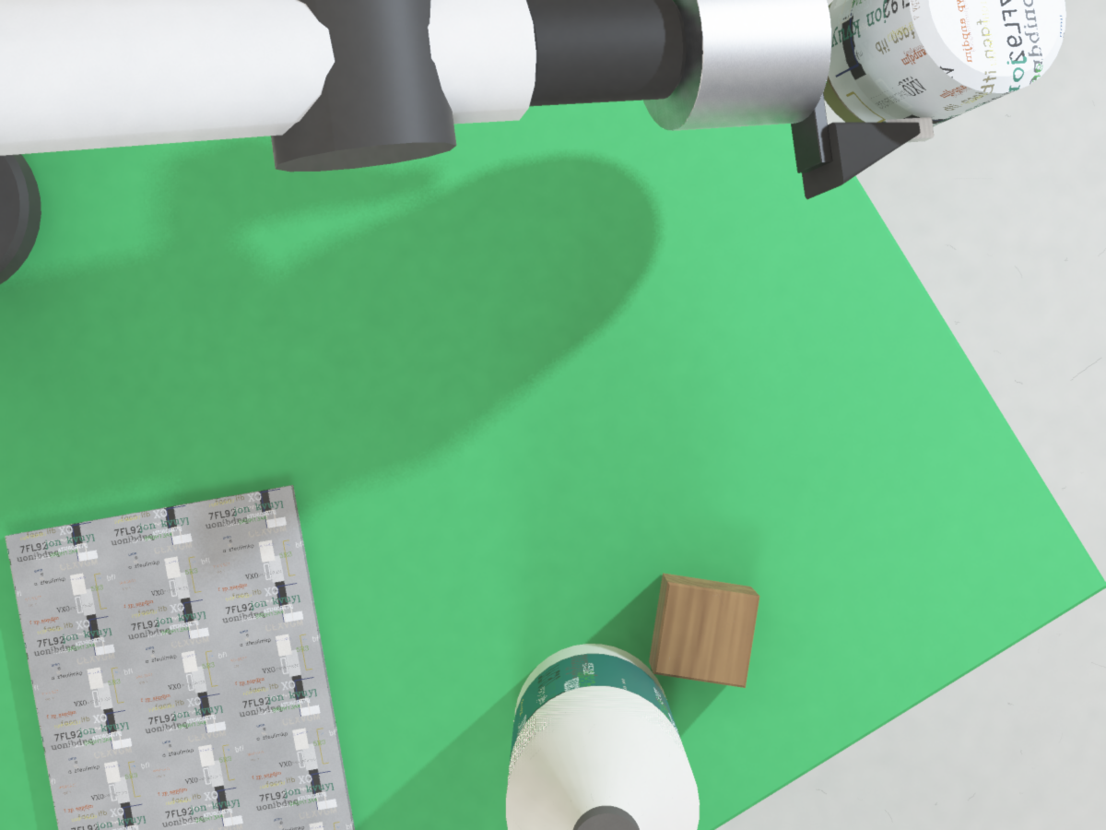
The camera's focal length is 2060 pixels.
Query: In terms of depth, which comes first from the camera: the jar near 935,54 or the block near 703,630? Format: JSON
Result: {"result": "jar"}
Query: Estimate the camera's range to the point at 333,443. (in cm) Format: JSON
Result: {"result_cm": 116.4}
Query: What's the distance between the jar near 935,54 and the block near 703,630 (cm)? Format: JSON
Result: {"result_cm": 36.2}
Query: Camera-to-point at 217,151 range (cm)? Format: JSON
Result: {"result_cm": 116.0}
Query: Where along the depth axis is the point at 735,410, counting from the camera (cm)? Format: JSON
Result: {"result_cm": 116.4}
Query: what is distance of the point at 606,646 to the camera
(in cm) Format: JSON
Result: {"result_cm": 116.4}
